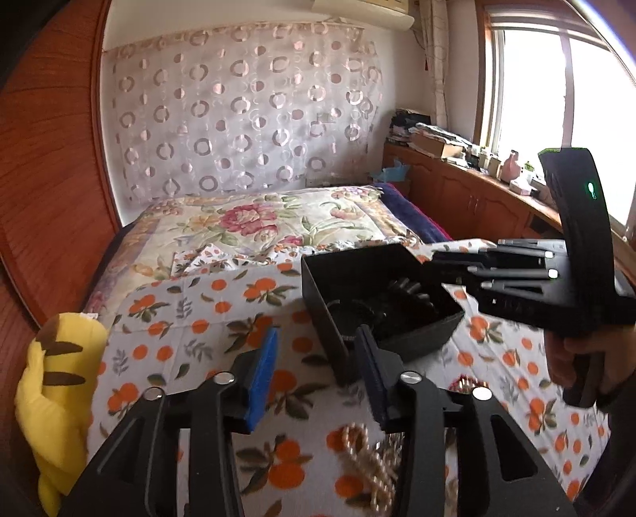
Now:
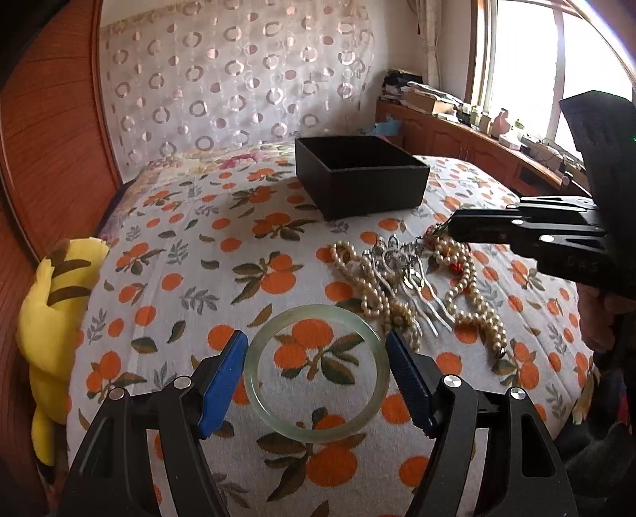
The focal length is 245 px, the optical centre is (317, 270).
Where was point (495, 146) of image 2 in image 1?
[505, 193]
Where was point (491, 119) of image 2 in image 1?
[501, 162]
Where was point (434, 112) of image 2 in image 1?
[443, 156]
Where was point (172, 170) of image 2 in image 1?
[172, 218]
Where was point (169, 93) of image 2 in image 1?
[174, 128]
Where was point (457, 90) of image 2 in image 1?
[465, 130]
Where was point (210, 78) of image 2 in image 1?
[216, 115]
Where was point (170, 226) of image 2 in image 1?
[159, 366]
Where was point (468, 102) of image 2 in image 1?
[476, 142]
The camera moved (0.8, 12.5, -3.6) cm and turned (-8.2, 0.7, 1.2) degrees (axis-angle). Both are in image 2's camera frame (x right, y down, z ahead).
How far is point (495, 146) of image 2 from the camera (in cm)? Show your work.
Match in image 1: (505, 193)
Lens distortion: too large to triangulate
Depth by eye ≈ 99.3 cm
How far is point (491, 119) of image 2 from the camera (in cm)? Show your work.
Match in image 1: (501, 162)
Lens distortion: too large to triangulate
Depth by eye ≈ 111.8 cm
